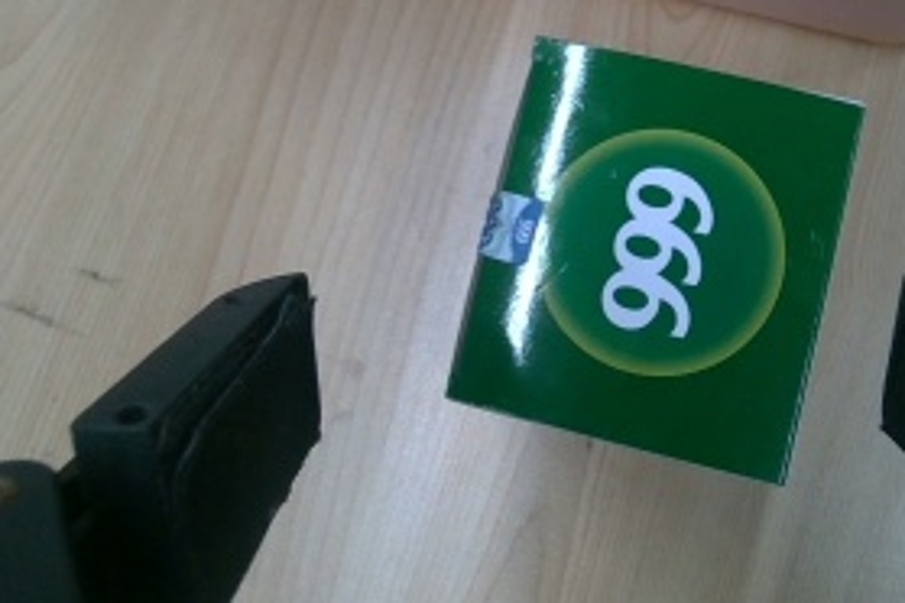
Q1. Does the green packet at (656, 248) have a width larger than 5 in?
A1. no

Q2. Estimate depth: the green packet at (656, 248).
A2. 14.9 cm

